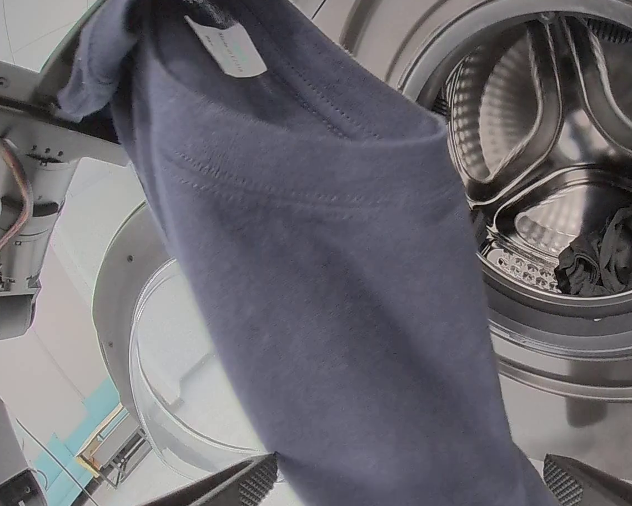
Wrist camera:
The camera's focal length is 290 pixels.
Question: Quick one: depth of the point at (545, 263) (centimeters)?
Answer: approximately 41.9 centimeters

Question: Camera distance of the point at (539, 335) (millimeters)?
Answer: approximately 234 millimeters

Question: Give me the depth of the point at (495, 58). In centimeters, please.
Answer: approximately 38.3 centimeters

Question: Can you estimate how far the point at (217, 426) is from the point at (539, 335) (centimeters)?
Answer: approximately 44.4 centimeters

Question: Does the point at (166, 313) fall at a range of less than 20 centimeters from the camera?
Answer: no

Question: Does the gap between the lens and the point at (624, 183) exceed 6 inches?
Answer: yes

